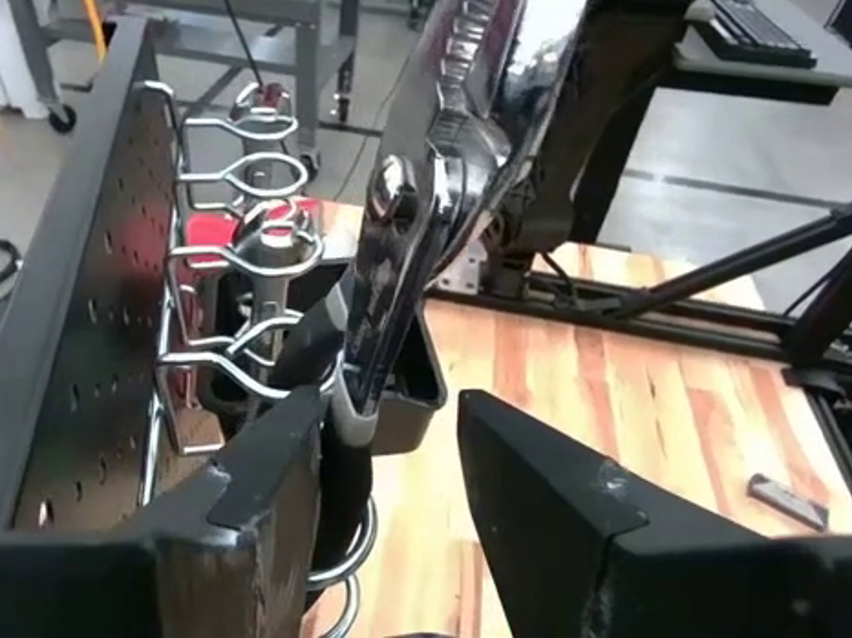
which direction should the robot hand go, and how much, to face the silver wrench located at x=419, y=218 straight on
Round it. The in-plane displacement between the gripper axis and the silver wrench located at x=419, y=218 amounts to 0 centimetres right and 4 centimetres up.
